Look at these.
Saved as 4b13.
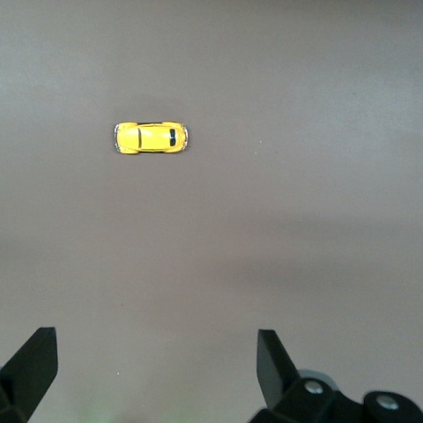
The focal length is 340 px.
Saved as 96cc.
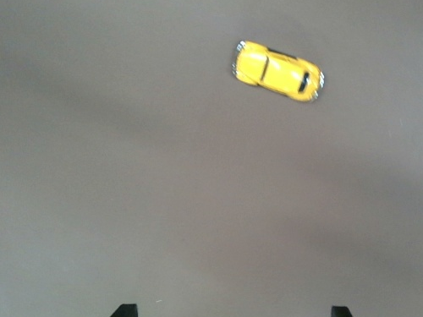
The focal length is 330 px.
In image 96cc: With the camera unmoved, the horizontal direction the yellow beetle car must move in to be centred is left.
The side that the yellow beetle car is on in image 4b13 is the left.
